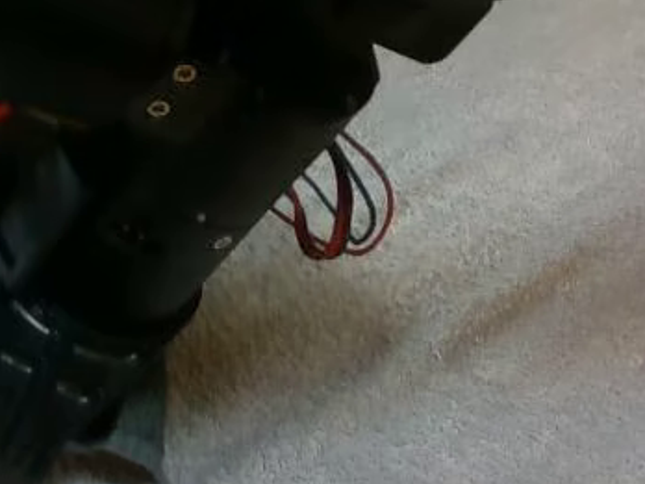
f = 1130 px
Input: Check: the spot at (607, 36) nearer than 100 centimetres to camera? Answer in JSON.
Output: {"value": true}
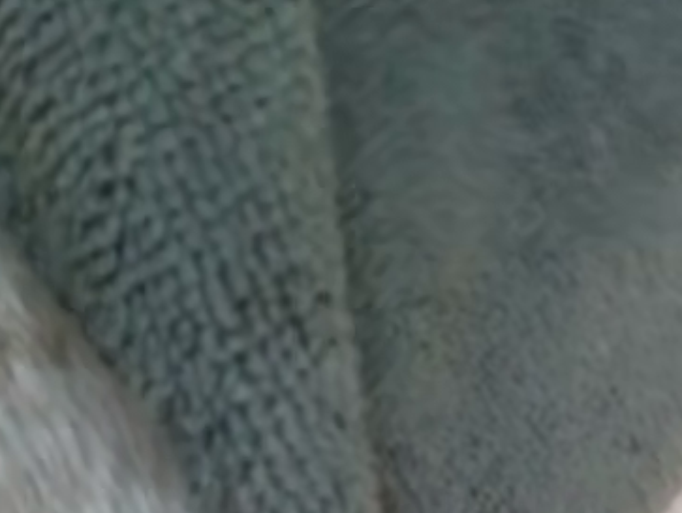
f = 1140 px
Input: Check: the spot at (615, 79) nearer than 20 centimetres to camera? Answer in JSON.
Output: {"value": true}
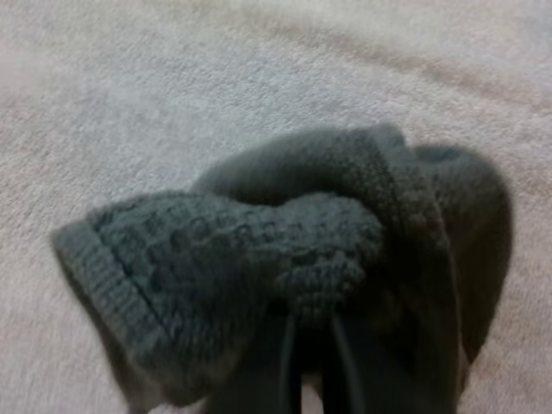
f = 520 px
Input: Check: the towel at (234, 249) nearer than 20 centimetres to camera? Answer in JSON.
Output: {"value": true}
